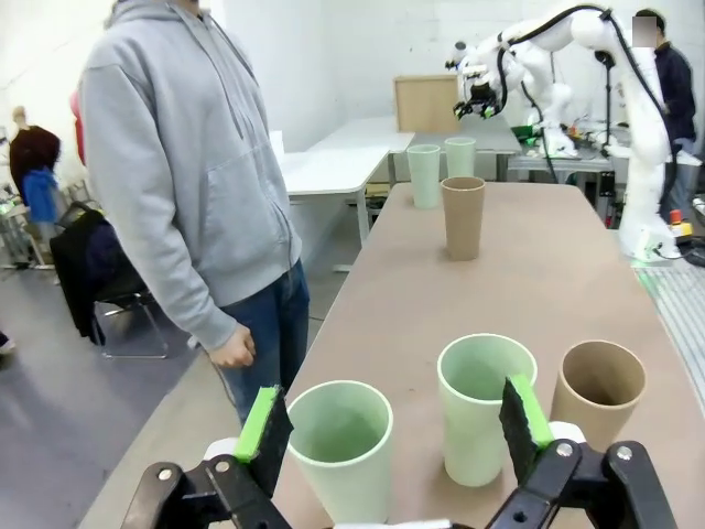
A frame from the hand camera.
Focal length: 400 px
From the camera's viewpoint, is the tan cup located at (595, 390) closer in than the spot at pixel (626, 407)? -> no
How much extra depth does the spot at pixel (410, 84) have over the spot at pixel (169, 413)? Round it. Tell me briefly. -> 0.7 m more distance.
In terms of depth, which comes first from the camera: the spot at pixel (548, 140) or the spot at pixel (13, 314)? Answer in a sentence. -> It's the spot at pixel (548, 140).
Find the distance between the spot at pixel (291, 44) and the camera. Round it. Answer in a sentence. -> That's 2.5 m.
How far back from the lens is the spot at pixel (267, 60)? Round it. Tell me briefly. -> 2.2 m from the camera.
